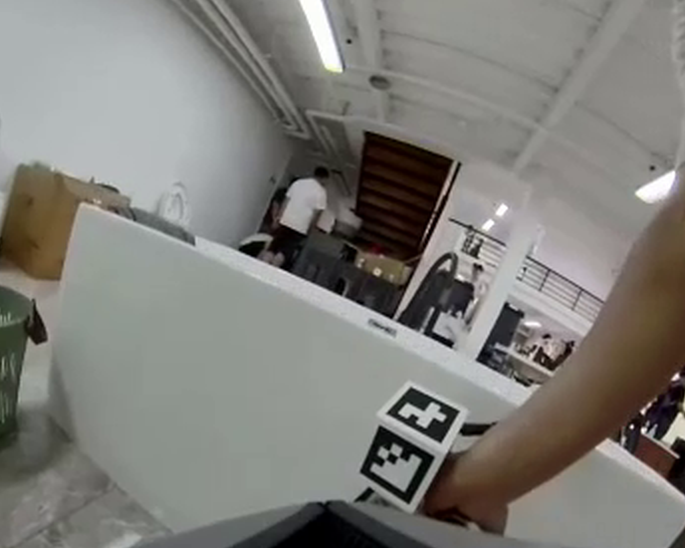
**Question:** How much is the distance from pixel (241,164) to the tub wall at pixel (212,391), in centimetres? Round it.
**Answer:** It comes to 415 centimetres.

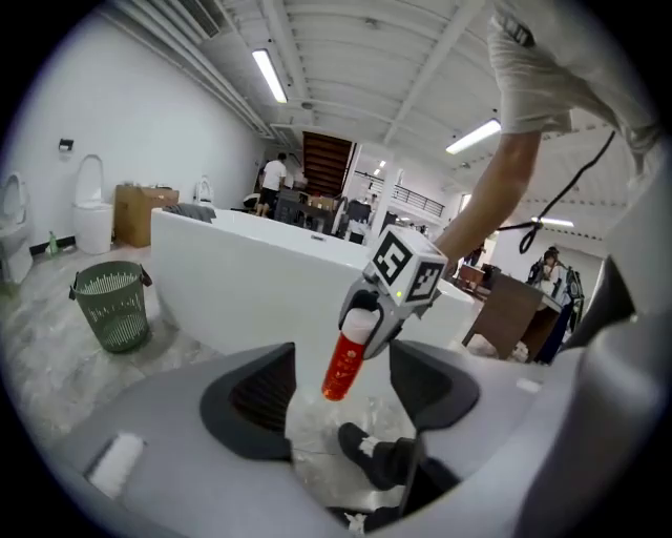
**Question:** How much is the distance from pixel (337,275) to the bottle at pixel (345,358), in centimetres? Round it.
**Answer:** It comes to 24 centimetres.

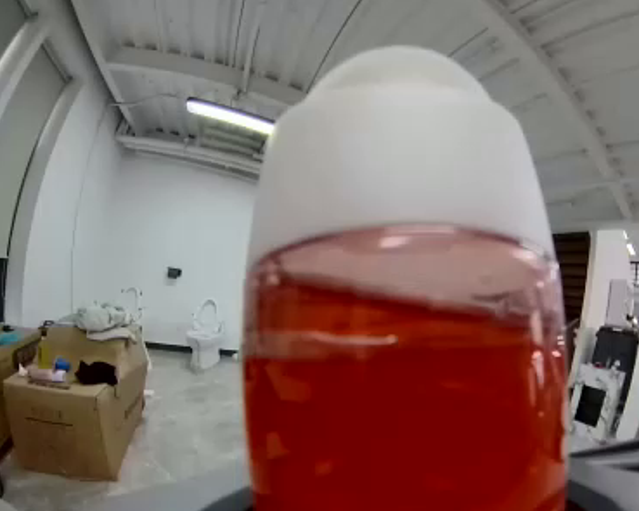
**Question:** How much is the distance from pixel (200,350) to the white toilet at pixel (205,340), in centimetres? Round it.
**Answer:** It comes to 13 centimetres.

